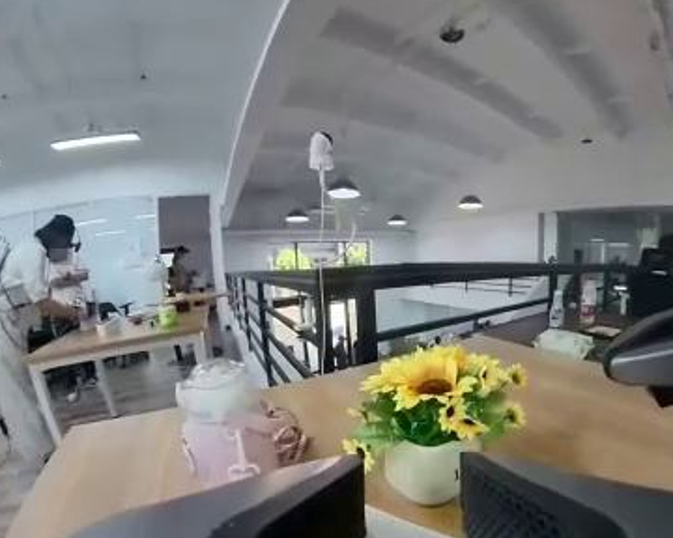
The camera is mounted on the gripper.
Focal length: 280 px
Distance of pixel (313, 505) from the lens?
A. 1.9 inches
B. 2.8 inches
B. 2.8 inches
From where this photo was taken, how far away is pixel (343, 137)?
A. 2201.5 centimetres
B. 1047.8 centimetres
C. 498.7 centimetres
C. 498.7 centimetres
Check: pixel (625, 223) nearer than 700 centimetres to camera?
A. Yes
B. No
A. Yes
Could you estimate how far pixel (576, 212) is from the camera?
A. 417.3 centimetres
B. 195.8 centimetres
A. 417.3 centimetres
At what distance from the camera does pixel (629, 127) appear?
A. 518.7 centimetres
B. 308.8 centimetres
B. 308.8 centimetres
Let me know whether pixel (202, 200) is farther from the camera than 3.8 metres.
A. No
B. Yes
B. Yes
